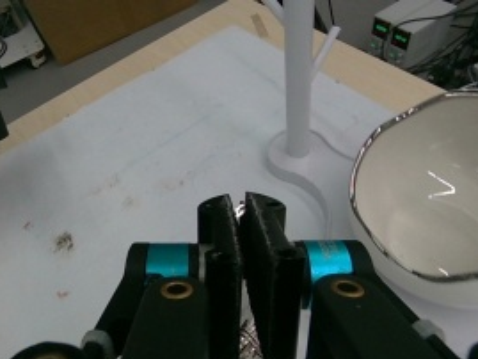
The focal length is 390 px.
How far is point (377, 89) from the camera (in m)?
0.433
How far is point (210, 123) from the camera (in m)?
0.430
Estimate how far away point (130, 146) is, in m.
0.434
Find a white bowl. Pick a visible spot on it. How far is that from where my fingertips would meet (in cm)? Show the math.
Where the fingertips would meet: pixel (227, 235), depth ≈ 11.2 cm
White bowl: pixel (461, 214), depth ≈ 28.9 cm
Forward = object depth - fingertip depth = 28.9 - 11.2 = 17.7 cm
Right of the fingertips ≈ 19.0 cm
Down from the fingertips ≈ -0.6 cm
Distance = √(forward² + right² + down²) = √(17.7² + 19.0² + (-0.6)²) = 26.0 cm
